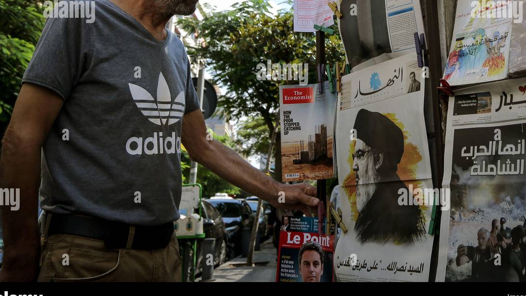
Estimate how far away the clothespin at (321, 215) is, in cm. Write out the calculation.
Endpoints: (321, 201), (321, 234)
True size ≈ 14.3 cm
Apparent size = 234 − 201 = 33 px
Focal length ≈ 510 px
Depth = focal length × true size ÷ apparent size = 510 × 14.3 ÷ 33 = 221.0 cm
